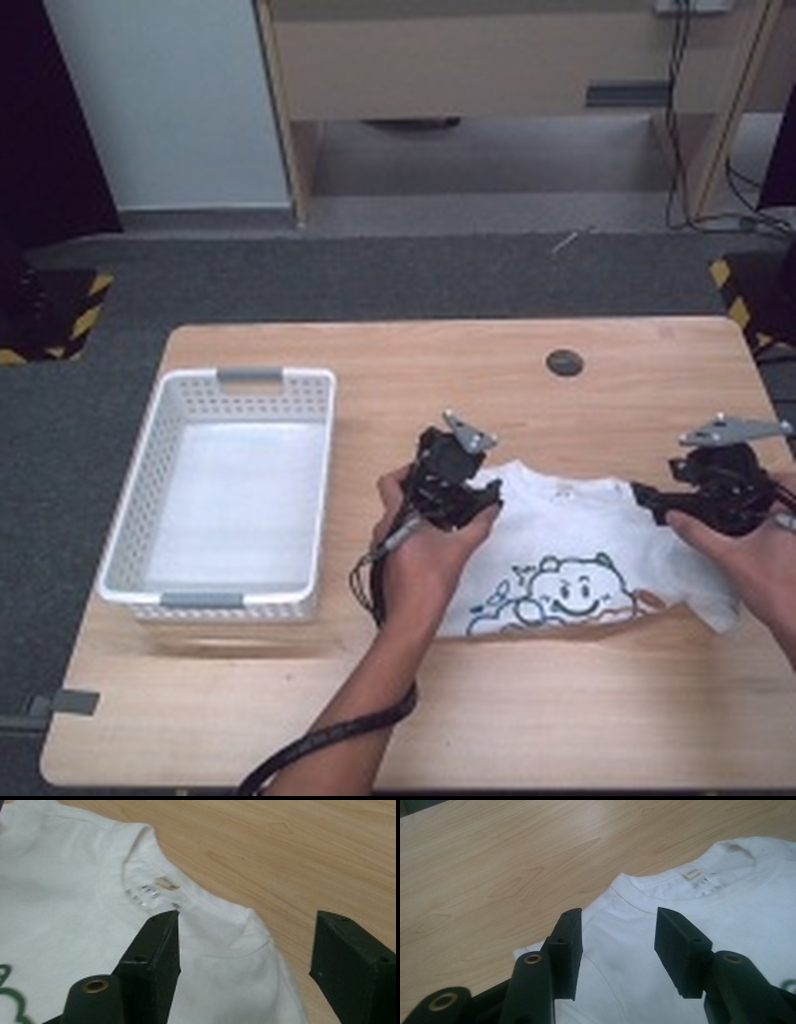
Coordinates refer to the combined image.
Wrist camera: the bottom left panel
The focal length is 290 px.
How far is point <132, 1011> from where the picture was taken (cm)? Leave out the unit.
7.3
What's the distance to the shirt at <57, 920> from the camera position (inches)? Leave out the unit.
8.4
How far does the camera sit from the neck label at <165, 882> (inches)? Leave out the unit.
8.8
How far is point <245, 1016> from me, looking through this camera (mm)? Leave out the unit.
171
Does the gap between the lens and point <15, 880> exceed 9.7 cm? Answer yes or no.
Yes
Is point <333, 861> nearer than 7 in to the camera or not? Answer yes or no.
No
